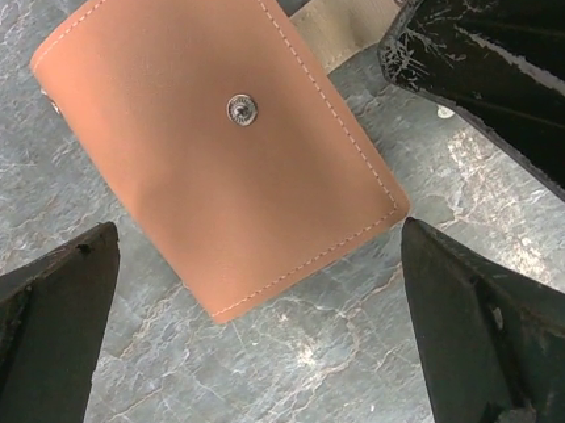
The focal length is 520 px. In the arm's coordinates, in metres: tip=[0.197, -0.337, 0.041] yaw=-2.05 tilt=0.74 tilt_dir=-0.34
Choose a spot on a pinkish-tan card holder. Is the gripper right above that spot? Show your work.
Pinkish-tan card holder: pixel (218, 130)
Spot straight below the gripper: (261, 231)
Gap right in the picture ~ -0.013 m
Gap up in the picture ~ 0.032 m
Picture right, in the arm's axes = (cos(yaw), sin(yaw)) = (cos(-2.05), sin(-2.05)) = (-0.461, -0.887)
Picture up, in the arm's axes = (-sin(yaw), cos(yaw)) = (0.887, -0.461)
Move = gap right * picture right + gap up * picture up = -0.013 * (-0.461, -0.887) + 0.032 * (0.887, -0.461) = (0.034, -0.003) m
New position = tip + move = (0.197, -0.337) + (0.034, -0.003) = (0.231, -0.340) m
Length of the move = sqrt(0.034**2 + (-0.003)**2) = 0.034 m
Lined up (within 0.02 m)? 0.034 >= 0.02, so no
